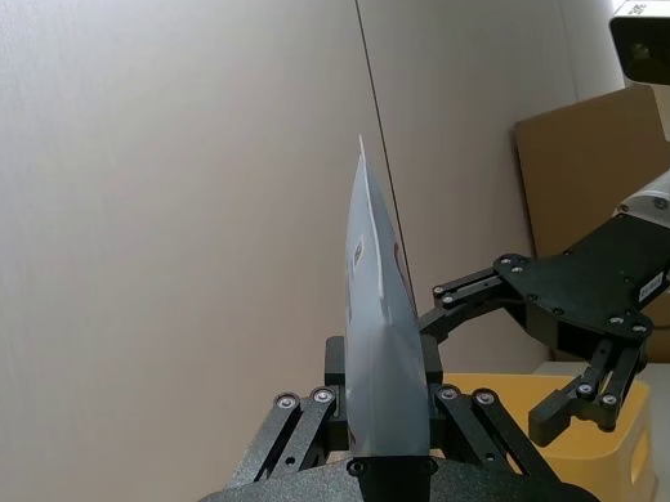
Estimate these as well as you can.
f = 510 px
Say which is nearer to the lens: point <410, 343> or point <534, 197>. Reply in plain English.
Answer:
In the comparison between point <410, 343> and point <534, 197>, the closer to the camera is point <410, 343>.
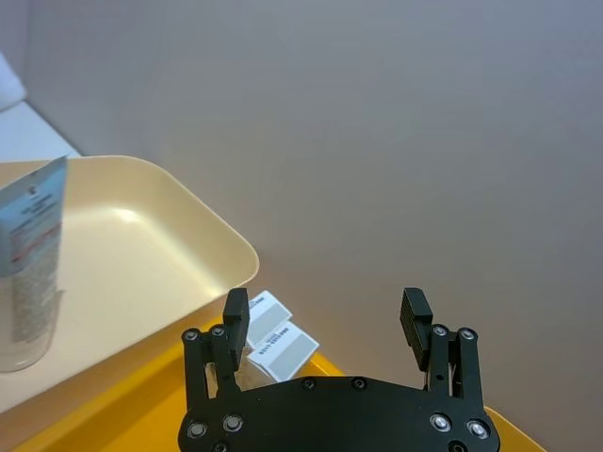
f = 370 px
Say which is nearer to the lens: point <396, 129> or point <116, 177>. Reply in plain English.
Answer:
In the comparison between point <396, 129> and point <116, 177>, the closer to the camera is point <396, 129>.
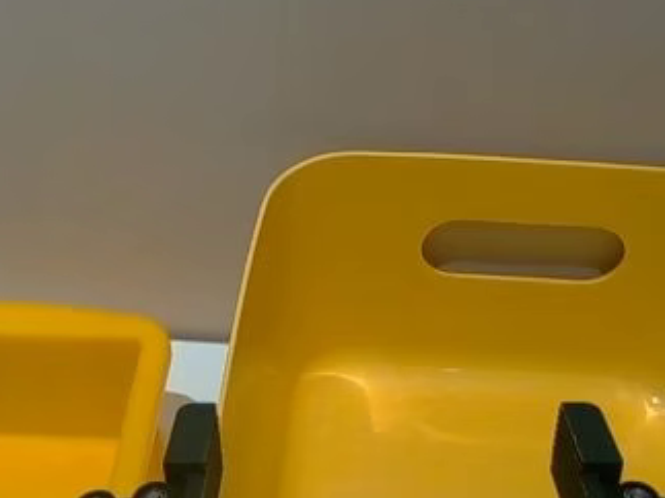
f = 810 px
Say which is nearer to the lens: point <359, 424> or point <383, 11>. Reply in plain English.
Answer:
In the comparison between point <359, 424> and point <383, 11>, the closer to the camera is point <383, 11>.
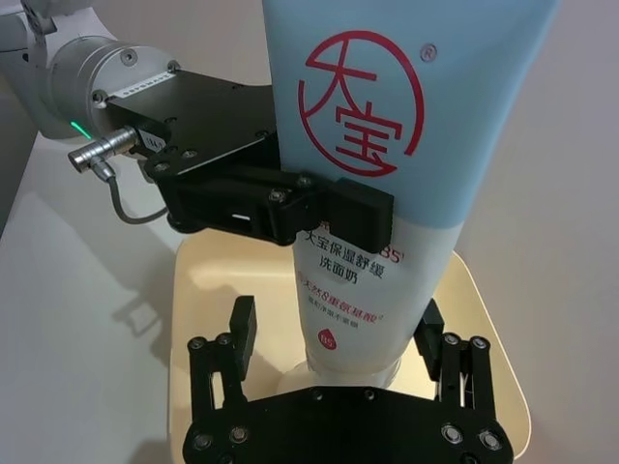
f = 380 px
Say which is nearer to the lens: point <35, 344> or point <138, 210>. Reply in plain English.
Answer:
In the comparison between point <35, 344> and point <138, 210>, the closer to the camera is point <35, 344>.
